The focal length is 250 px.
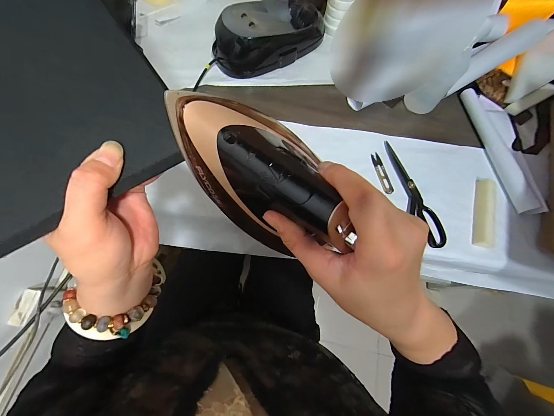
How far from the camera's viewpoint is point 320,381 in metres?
0.26

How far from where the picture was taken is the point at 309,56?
665 mm

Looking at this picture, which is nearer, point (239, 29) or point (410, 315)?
point (410, 315)

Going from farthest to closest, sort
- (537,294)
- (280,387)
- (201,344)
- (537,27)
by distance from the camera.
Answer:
(537,27), (537,294), (201,344), (280,387)

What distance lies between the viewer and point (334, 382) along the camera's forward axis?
263mm

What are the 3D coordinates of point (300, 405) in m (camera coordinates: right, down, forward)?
(0.022, 0.187, 0.233)

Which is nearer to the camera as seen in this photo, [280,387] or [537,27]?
[280,387]

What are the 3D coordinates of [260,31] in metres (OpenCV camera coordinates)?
(-0.039, -0.416, 0.582)

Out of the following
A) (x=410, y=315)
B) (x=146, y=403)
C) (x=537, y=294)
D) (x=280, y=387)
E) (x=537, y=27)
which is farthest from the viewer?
(x=537, y=27)

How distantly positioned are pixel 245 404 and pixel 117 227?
0.18 m

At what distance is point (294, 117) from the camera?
0.60 m

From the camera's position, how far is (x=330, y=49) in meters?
0.67

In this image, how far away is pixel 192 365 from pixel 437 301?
4.202 feet

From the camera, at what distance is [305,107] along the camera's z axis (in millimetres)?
614

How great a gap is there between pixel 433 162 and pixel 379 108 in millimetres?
196

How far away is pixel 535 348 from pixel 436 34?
4.088 ft

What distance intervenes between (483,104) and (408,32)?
25.5cm

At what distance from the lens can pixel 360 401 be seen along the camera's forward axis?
24.2 centimetres

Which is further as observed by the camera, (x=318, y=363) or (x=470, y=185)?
(x=470, y=185)

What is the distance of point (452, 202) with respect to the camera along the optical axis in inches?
22.17

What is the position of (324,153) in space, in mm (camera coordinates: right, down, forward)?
(115, -132, 596)

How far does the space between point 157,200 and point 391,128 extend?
0.56m

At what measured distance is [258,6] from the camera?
0.64 m
